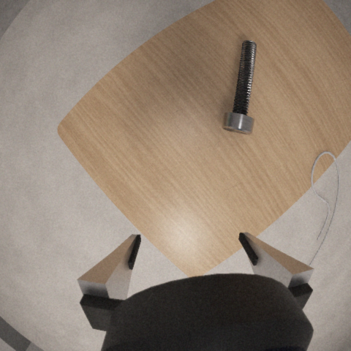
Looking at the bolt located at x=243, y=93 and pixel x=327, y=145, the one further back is pixel x=327, y=145.
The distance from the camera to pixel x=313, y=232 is 20.8cm.
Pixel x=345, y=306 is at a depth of 25.1cm.
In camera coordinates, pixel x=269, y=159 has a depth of 19.0cm.
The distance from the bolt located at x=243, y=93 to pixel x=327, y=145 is 14.0cm.
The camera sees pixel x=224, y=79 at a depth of 17.5cm.
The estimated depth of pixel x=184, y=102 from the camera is 18.1cm.
